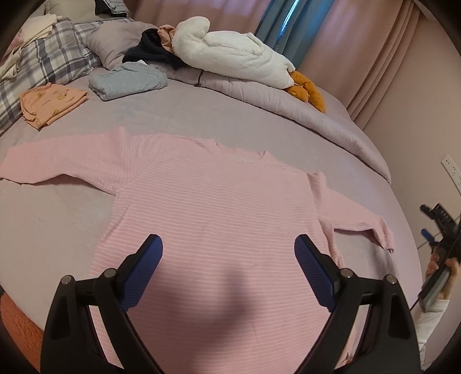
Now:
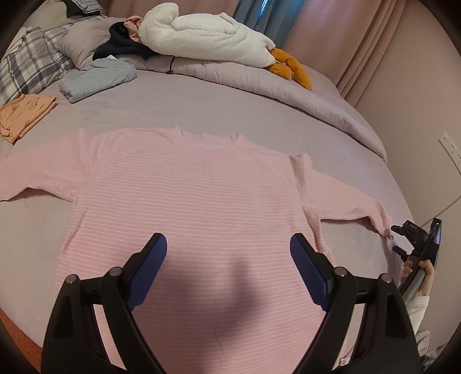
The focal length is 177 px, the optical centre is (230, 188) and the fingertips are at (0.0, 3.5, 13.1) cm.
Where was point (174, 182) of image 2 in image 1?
[214, 187]
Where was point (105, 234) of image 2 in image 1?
[149, 227]
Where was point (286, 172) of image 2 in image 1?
[305, 187]
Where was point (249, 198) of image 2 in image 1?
[276, 206]
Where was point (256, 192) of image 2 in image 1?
[281, 201]
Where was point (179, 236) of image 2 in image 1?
[221, 233]
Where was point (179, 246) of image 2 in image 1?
[221, 242]
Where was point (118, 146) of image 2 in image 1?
[159, 149]
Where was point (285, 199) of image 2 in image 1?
[305, 210]
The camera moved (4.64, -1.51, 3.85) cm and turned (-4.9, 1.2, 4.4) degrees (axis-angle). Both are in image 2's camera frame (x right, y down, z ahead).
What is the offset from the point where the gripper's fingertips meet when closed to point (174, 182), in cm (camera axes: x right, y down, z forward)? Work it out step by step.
In image 1: (214, 187)
Lens distortion: small
Corrected for the turn = (214, 187) rotated by (4.9, -1.2, -4.4) degrees = (210, 173)
Parallax in x = 210 - 174 = 36 px
Pixels from centre = 210 - 230 = -20 px
Depth = (focal length * move right - pixels from centre * move ahead) / parallax = (177 * 4.64 - (-20) * 3.85) / 36 = (821.28 - (-77)) / 36 = 898.28 / 36 = 25.0 cm
Right of the camera ~ -8.2 cm
Down from the camera ~ -0.8 cm
Offset = (right, down, depth) - fingertips = (-8.2, -0.8, 25.0) - (0.0, 3.5, 13.1) = (-8.2, -4.3, 11.9) cm
Is that point where the fingertips would close? no
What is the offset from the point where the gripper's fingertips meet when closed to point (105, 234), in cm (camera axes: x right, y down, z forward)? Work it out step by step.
In image 1: (149, 227)
Lens distortion: too large to triangulate
Depth ~ 16.4 cm
Right of the camera ~ -14.7 cm
Down from the camera ~ 5.5 cm
Offset = (right, down, depth) - fingertips = (-14.7, 5.5, 16.4) - (0.0, 3.5, 13.1) = (-14.7, 2.0, 3.3) cm
Is that point where the fingertips would close? no
